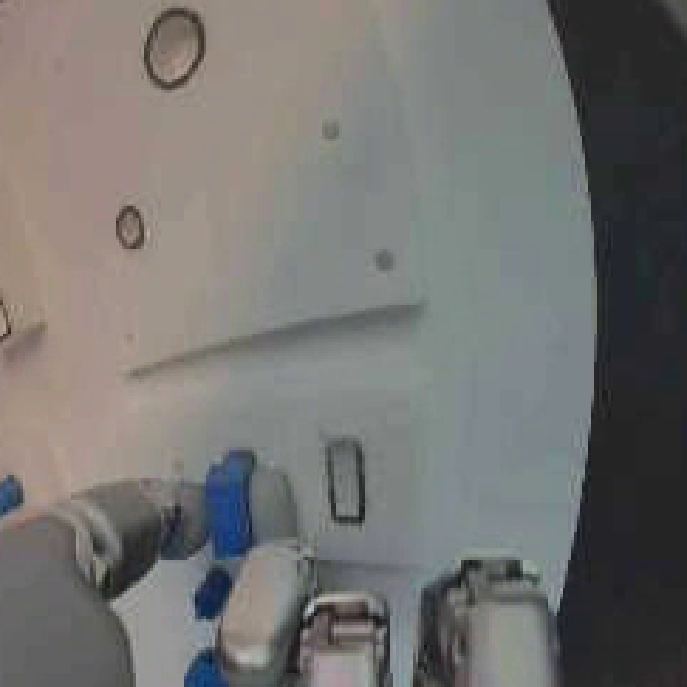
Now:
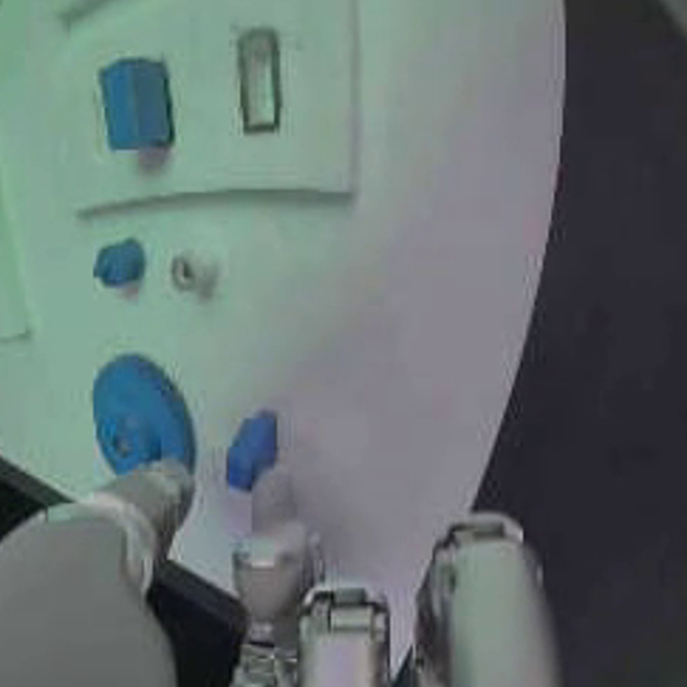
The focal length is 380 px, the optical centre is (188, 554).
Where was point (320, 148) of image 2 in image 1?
[403, 519]
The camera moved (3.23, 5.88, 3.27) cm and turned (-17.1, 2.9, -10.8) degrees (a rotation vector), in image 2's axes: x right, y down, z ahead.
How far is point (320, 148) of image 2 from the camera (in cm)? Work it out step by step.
Same point in image 1: (403, 519)
Lens distortion: too large to triangulate
Depth ≈ 7.7 cm
